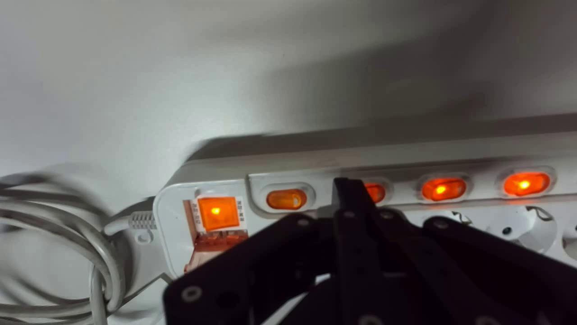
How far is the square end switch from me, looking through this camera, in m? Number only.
0.185
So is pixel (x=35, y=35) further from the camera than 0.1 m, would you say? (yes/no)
yes
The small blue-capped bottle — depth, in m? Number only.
not in frame
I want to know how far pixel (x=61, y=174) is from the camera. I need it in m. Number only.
0.222
